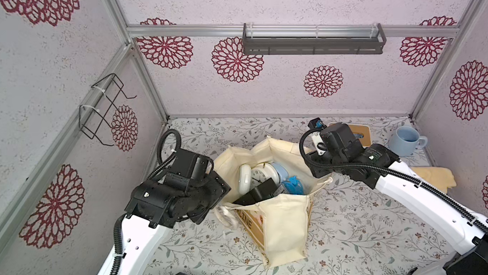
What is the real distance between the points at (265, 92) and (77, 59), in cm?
66.8
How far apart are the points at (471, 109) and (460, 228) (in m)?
0.677
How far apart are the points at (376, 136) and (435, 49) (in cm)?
40.3
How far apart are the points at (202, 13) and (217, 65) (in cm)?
21.1
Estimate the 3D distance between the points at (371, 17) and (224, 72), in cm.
59.7
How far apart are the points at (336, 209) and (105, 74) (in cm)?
89.0
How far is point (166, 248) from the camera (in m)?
0.858
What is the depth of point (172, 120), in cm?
124.0
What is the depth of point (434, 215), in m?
0.462
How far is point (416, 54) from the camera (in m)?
1.042
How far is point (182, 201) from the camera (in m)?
0.473
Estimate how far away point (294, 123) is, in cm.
120.1
